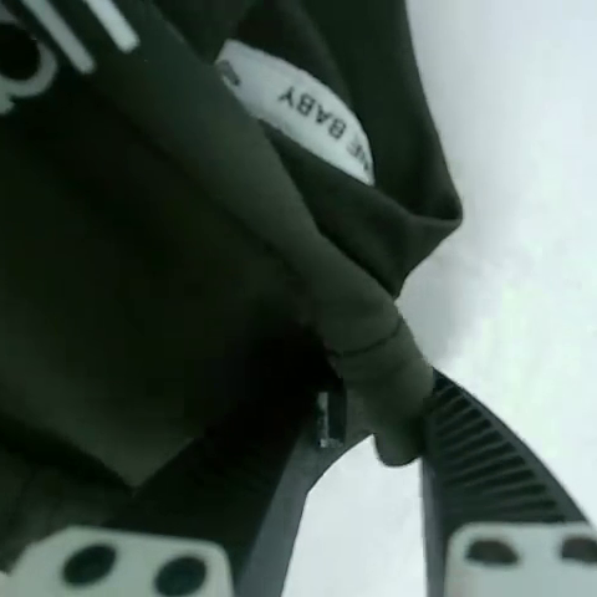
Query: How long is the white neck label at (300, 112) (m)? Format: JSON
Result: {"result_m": 0.028}
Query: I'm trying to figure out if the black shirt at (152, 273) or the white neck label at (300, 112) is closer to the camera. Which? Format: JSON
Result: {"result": "white neck label"}
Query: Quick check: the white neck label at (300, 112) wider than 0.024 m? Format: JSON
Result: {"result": false}
